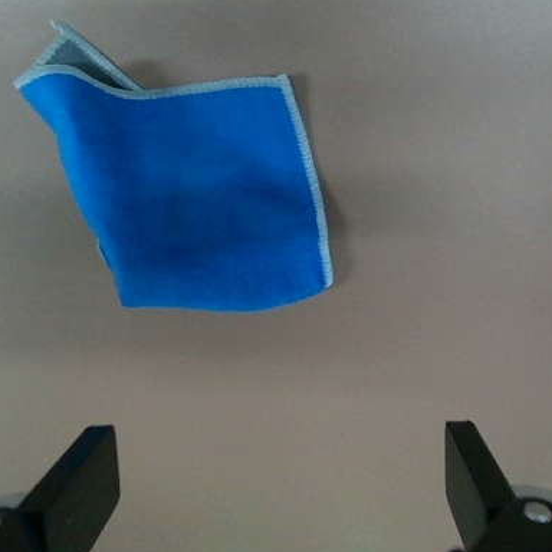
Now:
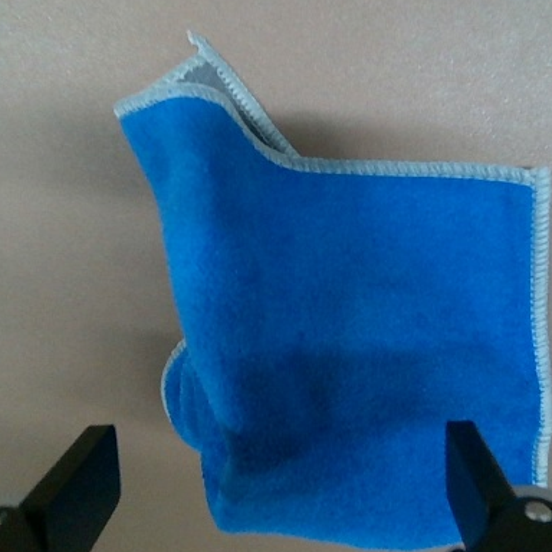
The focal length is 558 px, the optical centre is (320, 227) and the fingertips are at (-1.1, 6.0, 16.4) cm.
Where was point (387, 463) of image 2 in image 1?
[219, 264]
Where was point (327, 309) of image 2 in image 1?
[169, 183]
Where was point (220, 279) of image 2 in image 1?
[89, 176]
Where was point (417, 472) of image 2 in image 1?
[243, 267]
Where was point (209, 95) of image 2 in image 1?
[63, 70]
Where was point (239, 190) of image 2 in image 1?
[93, 123]
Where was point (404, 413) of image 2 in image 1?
[227, 235]
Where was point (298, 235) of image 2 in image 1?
[146, 140]
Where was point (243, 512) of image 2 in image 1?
[130, 294]
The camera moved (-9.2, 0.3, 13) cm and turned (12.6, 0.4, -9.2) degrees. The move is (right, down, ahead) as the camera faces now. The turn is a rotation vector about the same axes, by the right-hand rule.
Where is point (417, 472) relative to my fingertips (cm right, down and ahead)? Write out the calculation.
Same point in image 1: (243, 267)
Lens distortion: small
Corrected for the turn = (243, 267) rotated by (-12.6, -0.4, 9.2) degrees = (220, 380)
Disparity in x = 220 - 417 = -197 px
Pixels from centre = 220 - 320 = -100 px
Depth = (focal length * move right - pixels from centre * move ahead) / disparity = (558 * (-9.2) - (-100) * 13) / (-197) = (-5133.6 - (-1300)) / (-197) = -3833.6 / (-197) = 19.5 cm
Right of the camera = (x - centre x) * depth / focal length = (417 - 320) * 19.5 / 558 = 3.4 cm
Down from the camera = (y - centre y) * depth / focal length = (472 - 227) * 19.5 / 558 = 8.6 cm
Offset = (right, down, depth) - fingertips = (3.4, 8.6, 19.5) - (-1.1, 6.0, 16.4) = (4.5, 2.6, 3.1) cm
Would the fingertips close on that exact spot? no
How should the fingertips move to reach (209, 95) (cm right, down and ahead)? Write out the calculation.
Same point in image 1: (63, 70)
Lens distortion: small
Corrected for the turn = (63, 70) rotated by (-12.6, -0.4, 9.2) degrees = (87, 159)
Disparity in x = 87 - 209 = -122 px
Pixels from centre = 87 - 320 = -233 px
Depth = (focal length * move right - pixels from centre * move ahead) / disparity = (558 * (-9.2) - (-233) * 13) / (-122) = (-5133.6 - (-3029)) / (-122) = -2104.6 / (-122) = 17.3 cm
Right of the camera = (x - centre x) * depth / focal length = (209 - 320) * 17.3 / 558 = -3.4 cm
Down from the camera = (y - centre y) * depth / focal length = (95 - 227) * 17.3 / 558 = -4.1 cm
Offset = (right, down, depth) - fingertips = (-3.4, -4.1, 17.3) - (-1.1, 6.0, 16.4) = (-2.3, -10.1, 0.9) cm
Would the fingertips close on that exact spot? no
